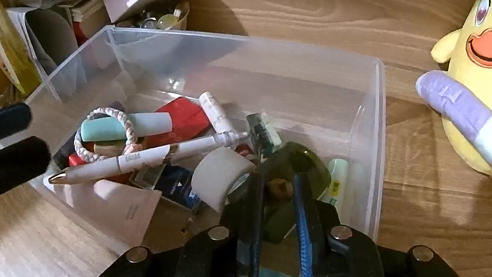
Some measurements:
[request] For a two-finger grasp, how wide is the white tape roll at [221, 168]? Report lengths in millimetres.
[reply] 35 millimetres
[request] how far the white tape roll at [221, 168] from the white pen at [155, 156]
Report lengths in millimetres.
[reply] 45 millimetres
